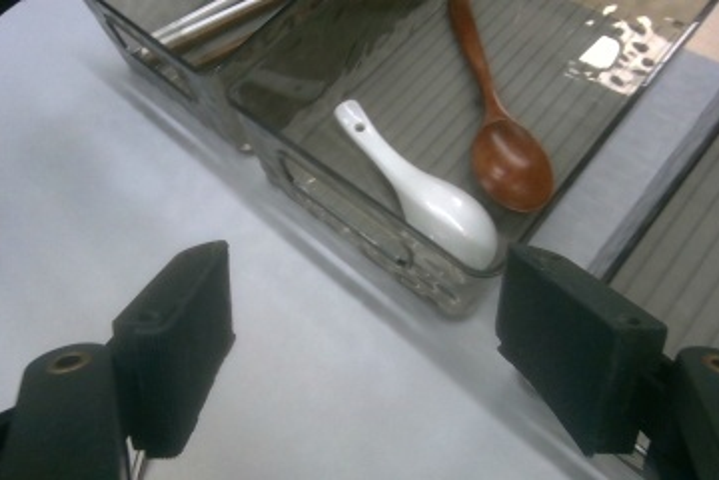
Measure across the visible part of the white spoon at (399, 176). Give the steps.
True span ≈ 11.5 cm
Opposite edges: (348, 135), (493, 253)
Span in pixels = √((493 − 348)² + (253 − 135)²) = 187 px
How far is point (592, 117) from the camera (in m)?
0.26
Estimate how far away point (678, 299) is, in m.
0.22
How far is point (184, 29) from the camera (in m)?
0.34
